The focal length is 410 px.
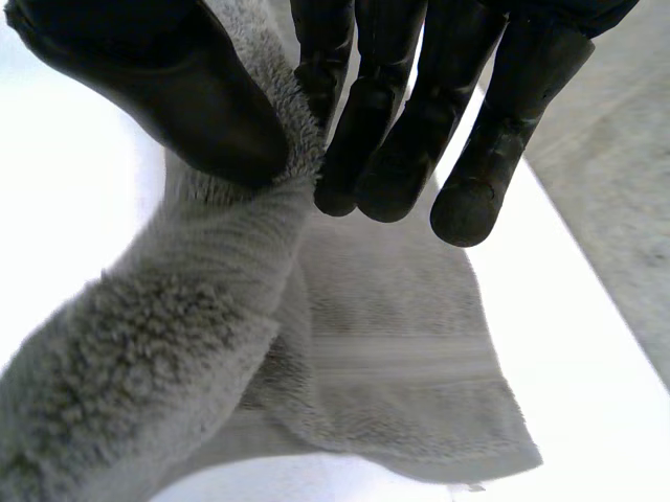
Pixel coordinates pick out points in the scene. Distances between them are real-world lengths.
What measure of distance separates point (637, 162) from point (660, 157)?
0.082 feet

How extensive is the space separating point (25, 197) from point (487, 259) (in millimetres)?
463

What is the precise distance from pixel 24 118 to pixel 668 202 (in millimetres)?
740

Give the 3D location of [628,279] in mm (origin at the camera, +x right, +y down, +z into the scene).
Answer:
(415, 45, 570)

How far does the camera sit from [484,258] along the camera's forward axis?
0.47 m

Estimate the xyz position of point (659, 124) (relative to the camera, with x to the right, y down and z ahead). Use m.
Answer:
(0.427, -0.160, 0.533)

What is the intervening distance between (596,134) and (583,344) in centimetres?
30.6

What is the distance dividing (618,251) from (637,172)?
0.11 metres

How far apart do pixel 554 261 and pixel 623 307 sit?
0.14 meters

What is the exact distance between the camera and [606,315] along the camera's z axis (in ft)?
1.79

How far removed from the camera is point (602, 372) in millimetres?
482

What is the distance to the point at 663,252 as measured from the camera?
1.768 feet

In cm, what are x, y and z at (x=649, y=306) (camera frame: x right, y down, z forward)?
(43.1, 8.1, 55.4)

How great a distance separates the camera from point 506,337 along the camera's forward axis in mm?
430

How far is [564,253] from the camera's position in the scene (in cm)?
56.9

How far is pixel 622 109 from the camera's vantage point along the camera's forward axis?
0.56m

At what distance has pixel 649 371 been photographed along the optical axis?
0.54 meters

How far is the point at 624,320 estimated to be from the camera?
578 millimetres
